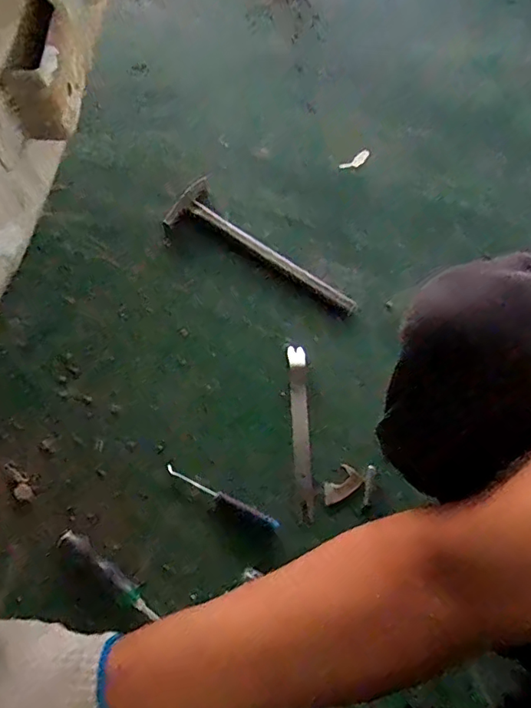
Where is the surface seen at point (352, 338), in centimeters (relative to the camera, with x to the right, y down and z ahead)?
(12.3, -2.2, 73.3)

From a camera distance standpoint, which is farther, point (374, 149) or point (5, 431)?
point (374, 149)

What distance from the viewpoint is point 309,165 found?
2.694 ft

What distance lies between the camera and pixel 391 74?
3.047 feet

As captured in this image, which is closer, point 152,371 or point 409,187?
point 152,371

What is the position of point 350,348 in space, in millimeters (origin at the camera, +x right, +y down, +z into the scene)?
(119, -8, 730)

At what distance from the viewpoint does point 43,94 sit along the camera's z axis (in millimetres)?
247

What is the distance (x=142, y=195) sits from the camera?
790 millimetres

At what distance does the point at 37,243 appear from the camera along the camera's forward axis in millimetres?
752

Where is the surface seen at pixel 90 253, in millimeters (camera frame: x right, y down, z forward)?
(-255, -146, 759)

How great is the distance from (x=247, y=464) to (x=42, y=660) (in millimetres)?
385

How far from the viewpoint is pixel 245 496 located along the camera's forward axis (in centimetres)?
67.2

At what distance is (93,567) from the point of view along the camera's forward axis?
62.4 centimetres

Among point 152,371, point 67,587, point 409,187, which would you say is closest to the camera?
point 67,587

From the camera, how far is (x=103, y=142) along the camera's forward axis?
0.798 meters

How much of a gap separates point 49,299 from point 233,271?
263 mm

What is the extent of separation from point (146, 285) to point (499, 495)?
579 mm

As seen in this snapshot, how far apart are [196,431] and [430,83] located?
731 millimetres

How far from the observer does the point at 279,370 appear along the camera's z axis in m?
0.724

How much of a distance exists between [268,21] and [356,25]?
0.168 metres

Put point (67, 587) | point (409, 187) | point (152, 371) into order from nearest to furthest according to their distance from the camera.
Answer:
point (67, 587), point (152, 371), point (409, 187)

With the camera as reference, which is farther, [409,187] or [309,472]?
[409,187]

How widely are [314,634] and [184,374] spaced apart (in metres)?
0.438
